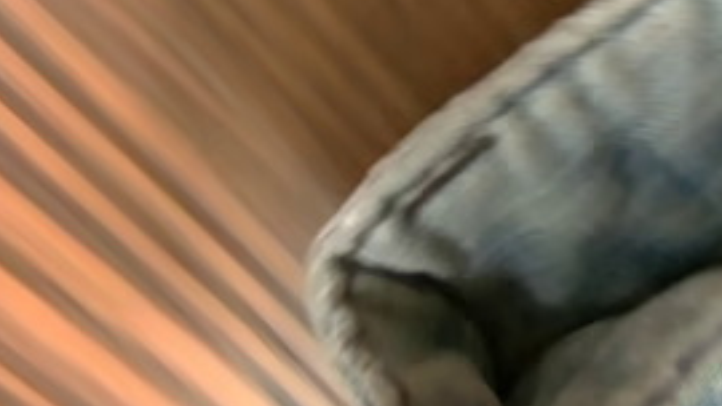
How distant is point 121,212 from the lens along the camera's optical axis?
91 mm

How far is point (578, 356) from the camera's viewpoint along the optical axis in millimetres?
93

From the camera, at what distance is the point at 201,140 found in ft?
0.285

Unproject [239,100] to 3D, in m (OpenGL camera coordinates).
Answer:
(-0.011, 0.010, -0.084)

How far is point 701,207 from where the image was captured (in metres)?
0.086

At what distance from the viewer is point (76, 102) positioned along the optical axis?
0.084 m

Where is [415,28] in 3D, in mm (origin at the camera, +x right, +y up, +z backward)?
(5, 16, -80)

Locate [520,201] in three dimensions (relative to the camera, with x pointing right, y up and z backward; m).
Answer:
(0.016, 0.000, -0.086)

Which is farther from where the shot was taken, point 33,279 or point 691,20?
point 33,279

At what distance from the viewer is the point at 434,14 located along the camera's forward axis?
0.079 meters

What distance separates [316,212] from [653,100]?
3.6 centimetres

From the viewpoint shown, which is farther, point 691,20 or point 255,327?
point 255,327

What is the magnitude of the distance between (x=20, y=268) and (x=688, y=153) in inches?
2.68

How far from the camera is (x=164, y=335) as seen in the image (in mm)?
100

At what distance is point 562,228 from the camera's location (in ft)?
0.286

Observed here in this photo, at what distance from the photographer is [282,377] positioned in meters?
0.104

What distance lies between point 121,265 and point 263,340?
0.057ft

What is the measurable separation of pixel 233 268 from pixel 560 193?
3.5 centimetres
